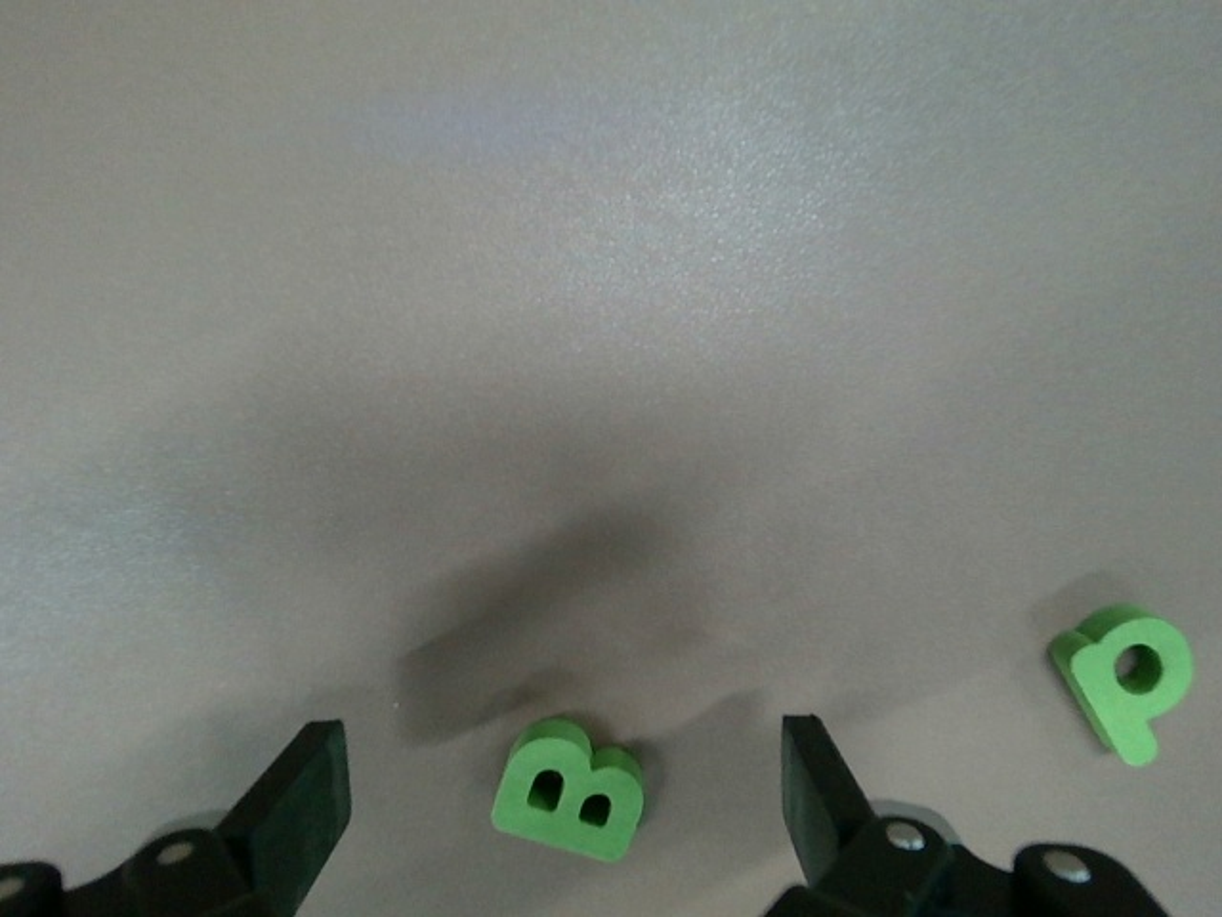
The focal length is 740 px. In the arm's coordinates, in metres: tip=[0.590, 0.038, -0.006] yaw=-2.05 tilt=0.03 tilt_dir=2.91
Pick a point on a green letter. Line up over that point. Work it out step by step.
Green letter: pixel (575, 801)
Going straight down, the gripper lands at: (566, 730)
Offset right in the image ≈ 0.002 m
Offset up in the image ≈ -0.013 m
Image right, in the arm's axes = (cos(yaw), sin(yaw)) = (cos(-2.05), sin(-2.05)) = (-0.461, -0.887)
Image up, in the arm's axes = (-sin(yaw), cos(yaw)) = (0.887, -0.461)
Move = offset right · image right + offset up · image up = 0.002 · (-0.461, -0.887) + (-0.013) · (0.887, -0.461) = (-0.012, 0.004) m
New position = tip + move = (0.590, 0.038) + (-0.012, 0.004) = (0.578, 0.042) m
Distance to move = √((-0.012)² + 0.004²) = 0.013 m
Lined up already (within 0.02 m)? 0.013 < 0.02, so yes
